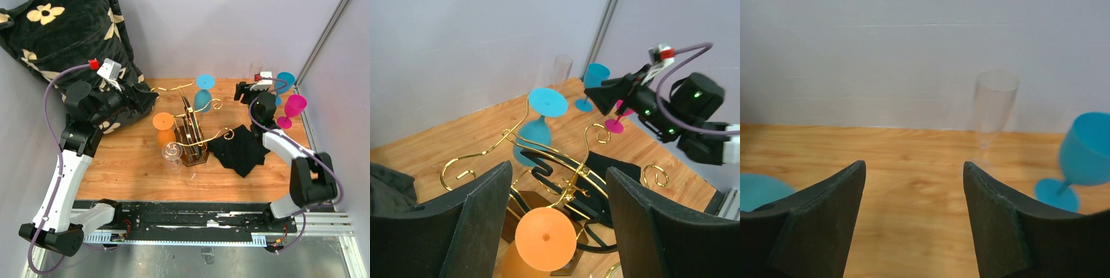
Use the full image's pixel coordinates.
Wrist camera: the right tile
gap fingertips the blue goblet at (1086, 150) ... 0.24 meters
